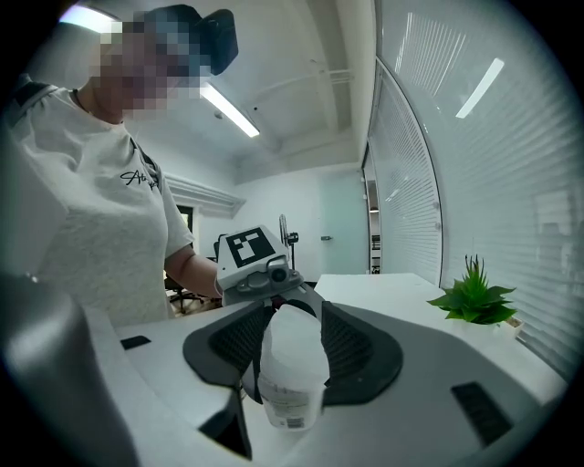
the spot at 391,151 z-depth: 89.9 centimetres
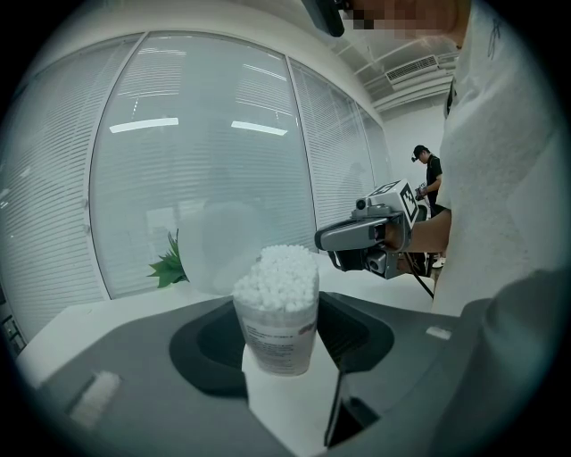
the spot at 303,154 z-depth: 74.4 centimetres
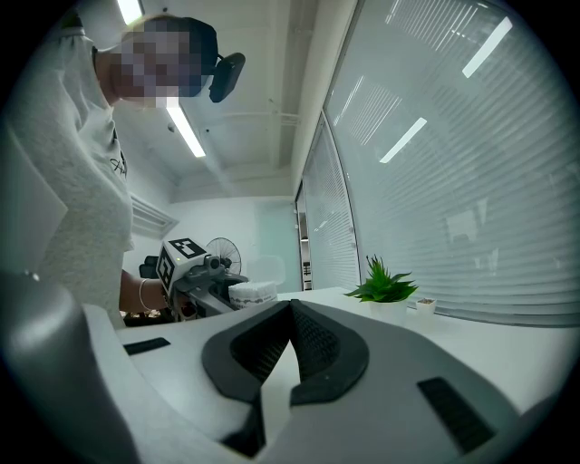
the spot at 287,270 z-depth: 250.9 centimetres
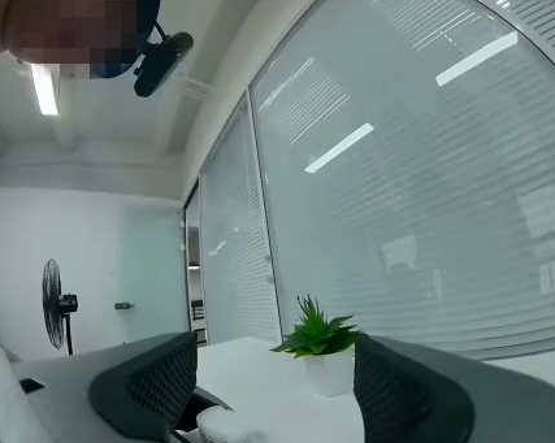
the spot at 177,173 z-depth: 276.8 centimetres
